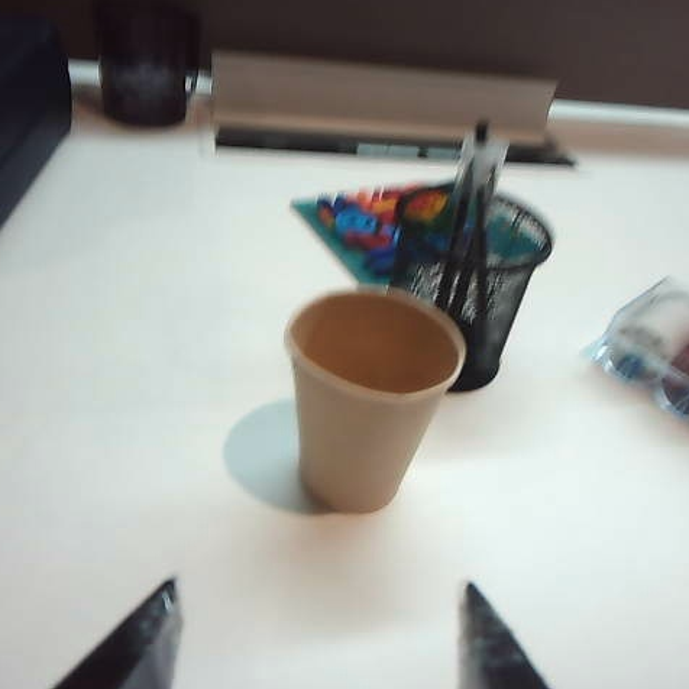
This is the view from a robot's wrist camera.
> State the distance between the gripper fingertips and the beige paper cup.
23.2 cm.
